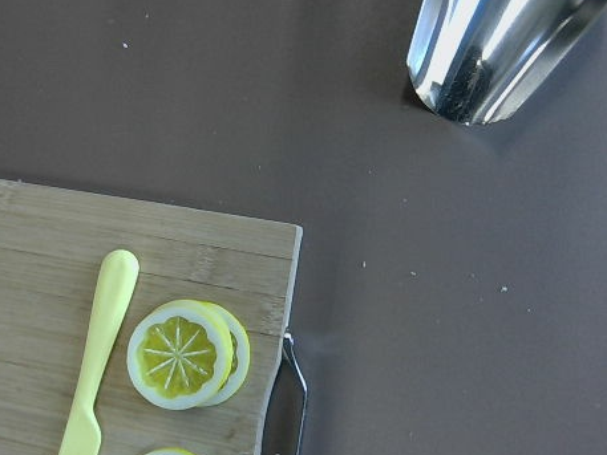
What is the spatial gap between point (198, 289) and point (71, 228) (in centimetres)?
8.8

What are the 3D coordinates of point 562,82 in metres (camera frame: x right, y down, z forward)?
(0.150, -0.084, 0.352)

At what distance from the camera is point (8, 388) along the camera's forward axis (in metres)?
0.369

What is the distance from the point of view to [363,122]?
36.7 centimetres

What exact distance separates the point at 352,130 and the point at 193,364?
0.537ft

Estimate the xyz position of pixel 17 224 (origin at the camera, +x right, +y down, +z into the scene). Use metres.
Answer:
(-0.174, -0.002, 0.375)

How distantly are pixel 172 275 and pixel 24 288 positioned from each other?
0.092 meters

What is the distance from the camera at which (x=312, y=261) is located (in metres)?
0.367

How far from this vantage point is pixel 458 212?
0.357 meters

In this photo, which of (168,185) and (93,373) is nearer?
(93,373)

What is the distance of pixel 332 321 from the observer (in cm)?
36.4

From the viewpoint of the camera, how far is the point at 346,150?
0.367m

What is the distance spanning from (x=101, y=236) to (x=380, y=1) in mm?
220

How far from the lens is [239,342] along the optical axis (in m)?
0.350

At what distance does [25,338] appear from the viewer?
1.213 feet

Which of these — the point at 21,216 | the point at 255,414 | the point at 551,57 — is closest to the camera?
the point at 551,57

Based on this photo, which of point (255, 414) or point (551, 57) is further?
point (255, 414)

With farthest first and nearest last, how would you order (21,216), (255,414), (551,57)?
1. (21,216)
2. (255,414)
3. (551,57)

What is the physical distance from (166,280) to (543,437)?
0.759ft

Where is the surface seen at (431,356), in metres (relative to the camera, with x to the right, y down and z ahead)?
(0.073, 0.074, 0.356)

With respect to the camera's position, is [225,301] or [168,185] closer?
[225,301]

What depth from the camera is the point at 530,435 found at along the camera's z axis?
34.7cm

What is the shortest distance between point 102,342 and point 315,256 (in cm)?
13.2
